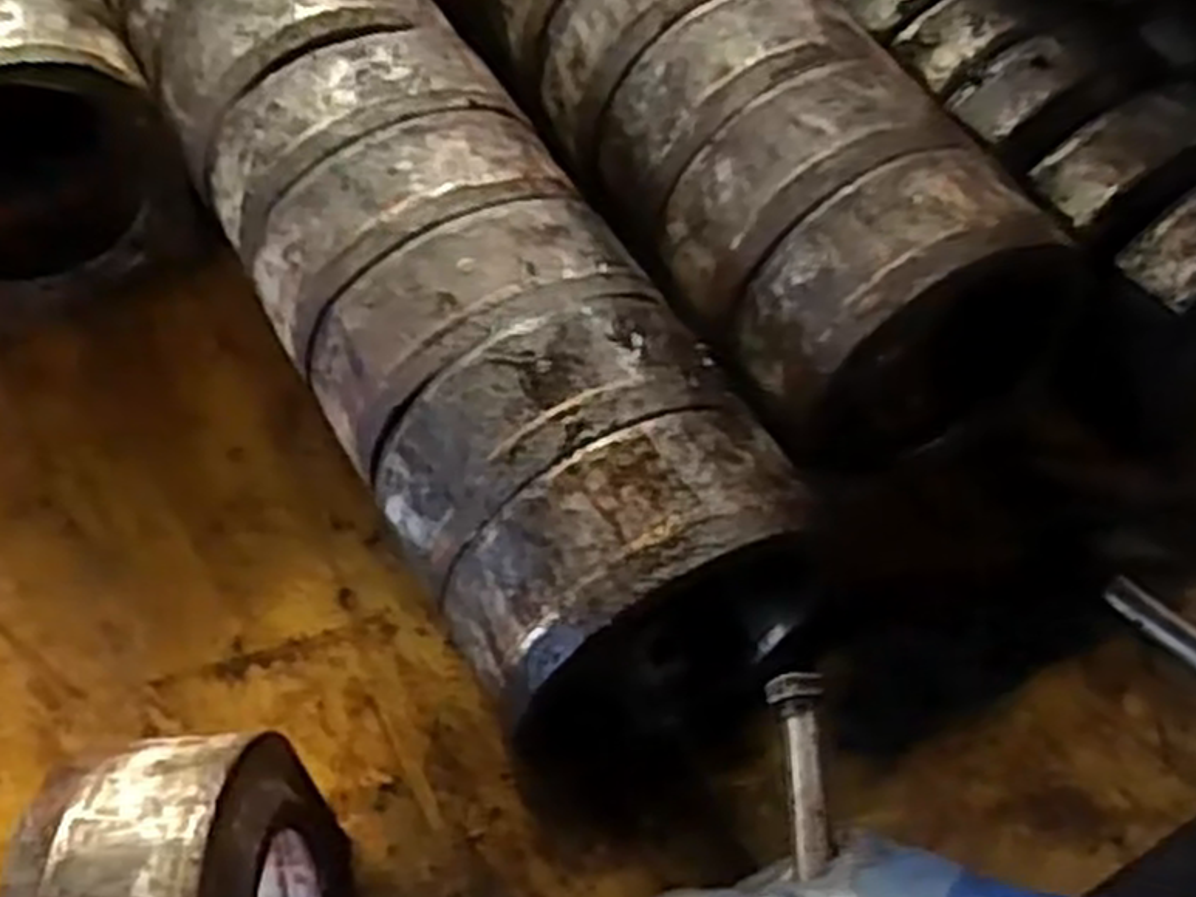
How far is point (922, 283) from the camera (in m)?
0.80
